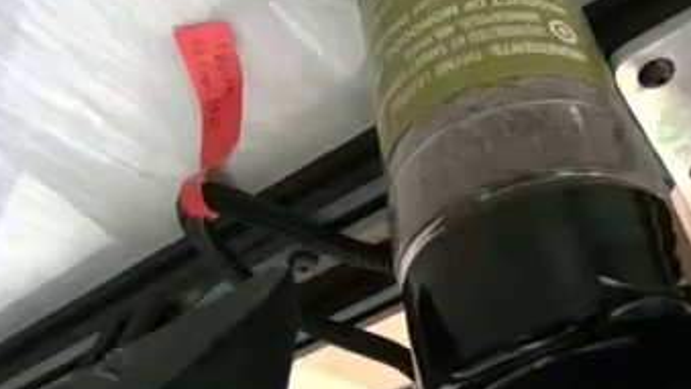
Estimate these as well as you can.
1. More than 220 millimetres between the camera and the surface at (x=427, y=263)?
no
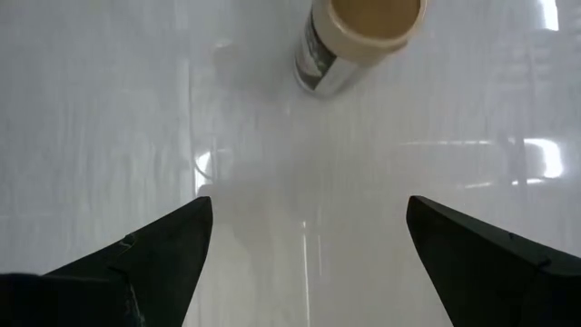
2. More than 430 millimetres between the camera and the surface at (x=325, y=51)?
no
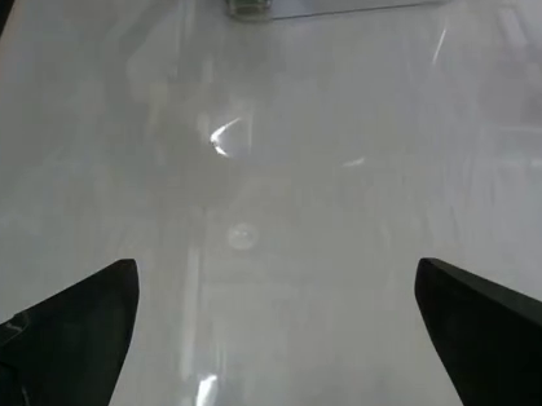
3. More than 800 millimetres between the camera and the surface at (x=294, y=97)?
no
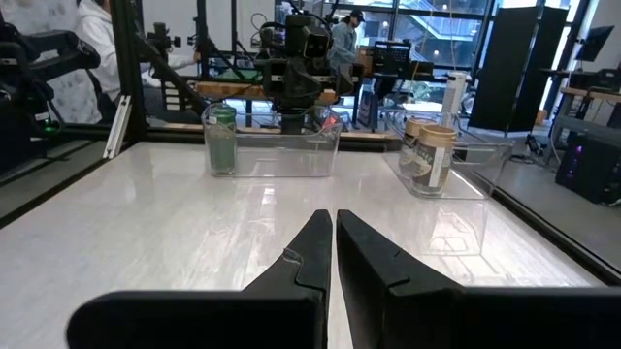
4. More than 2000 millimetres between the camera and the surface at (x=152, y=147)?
no
